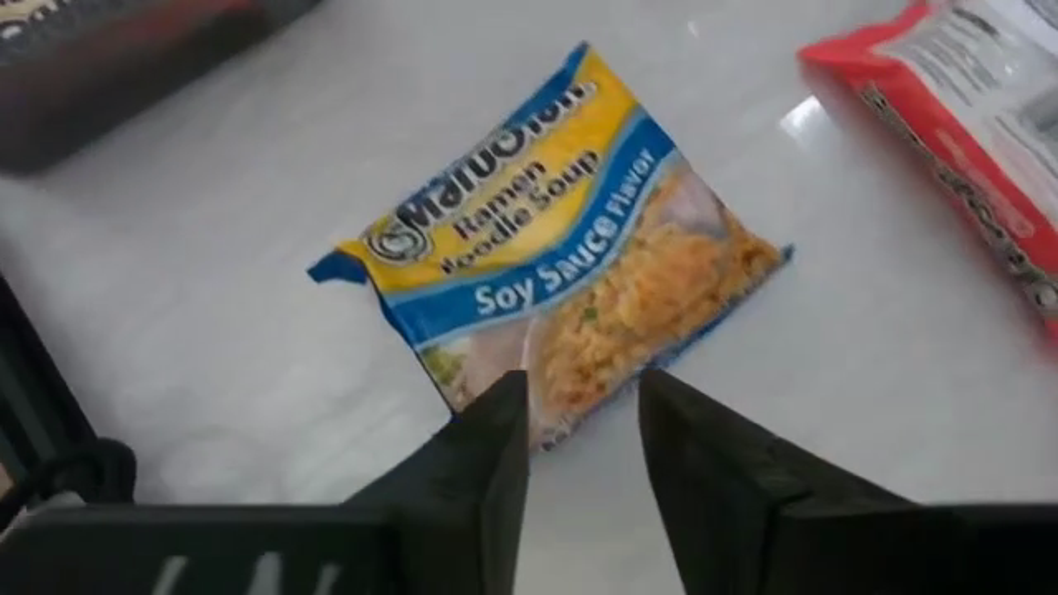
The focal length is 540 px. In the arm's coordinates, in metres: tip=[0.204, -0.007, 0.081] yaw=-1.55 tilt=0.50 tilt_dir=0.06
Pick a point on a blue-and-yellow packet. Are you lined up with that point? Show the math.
Blue-and-yellow packet: at (552, 248)
Where the gripper would land: (570, 390)
Gap right in the picture ≈ -0.005 m
Gap up in the picture ≈ 0.046 m
Picture right, in the arm's axes = (cos(yaw), sin(yaw)) = (cos(-1.55), sin(-1.55)) = (0.021, -1.000)
Picture up, in the arm's axes = (-sin(yaw), cos(yaw)) = (1.000, 0.021)
Move = gap right × picture right + gap up × picture up = -0.005 × (0.021, -1.000) + 0.046 × (1.000, 0.021) = (0.046, 0.006) m
New position = tip + move = (0.204, -0.007) + (0.046, 0.006) = (0.250, -0.001) m
Distance to move = √(0.046² + 0.006²) = 0.046 m
Lined up (within 0.02 m)? 0.046 ≥ 0.02, so no
